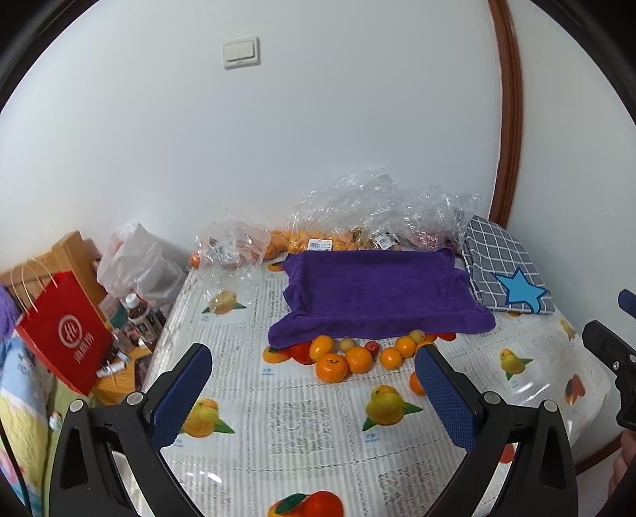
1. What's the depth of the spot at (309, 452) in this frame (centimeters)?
23.4
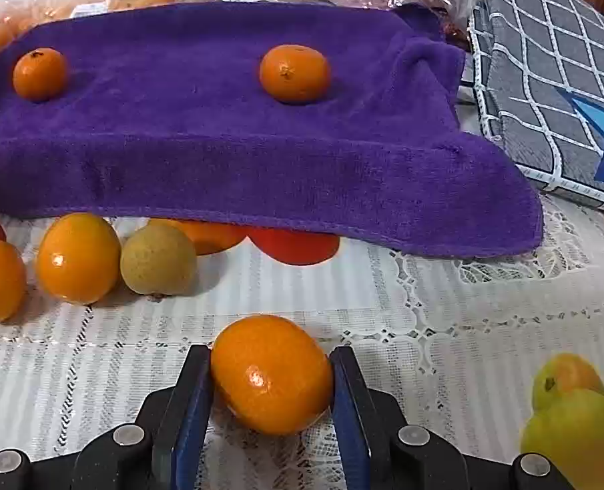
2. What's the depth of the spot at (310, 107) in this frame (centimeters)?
23.0
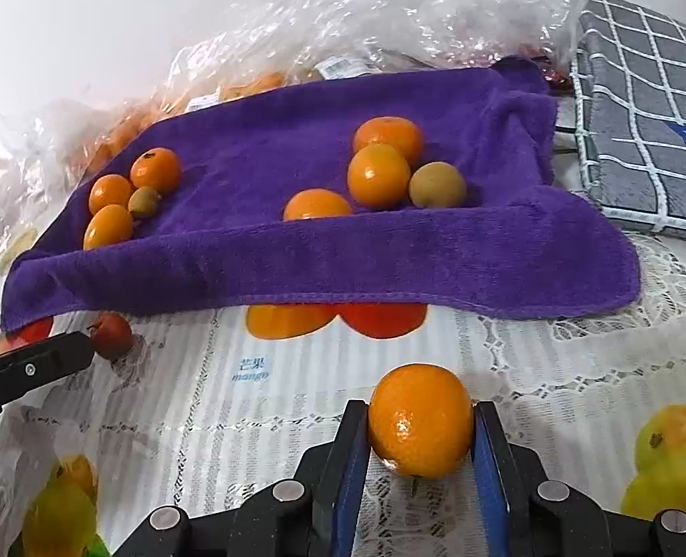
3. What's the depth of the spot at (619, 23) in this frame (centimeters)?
26.1
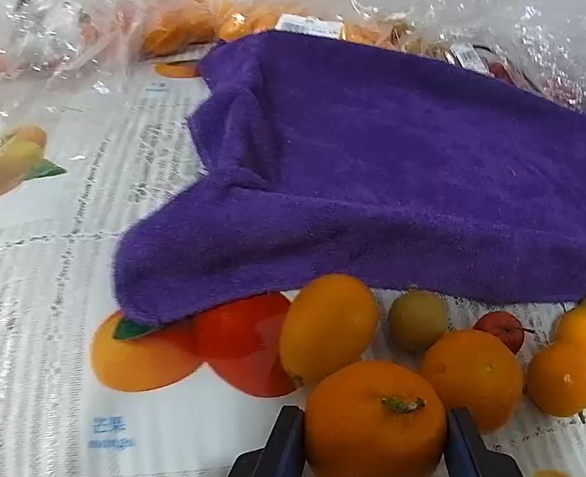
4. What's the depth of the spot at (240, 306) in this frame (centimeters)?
16.3
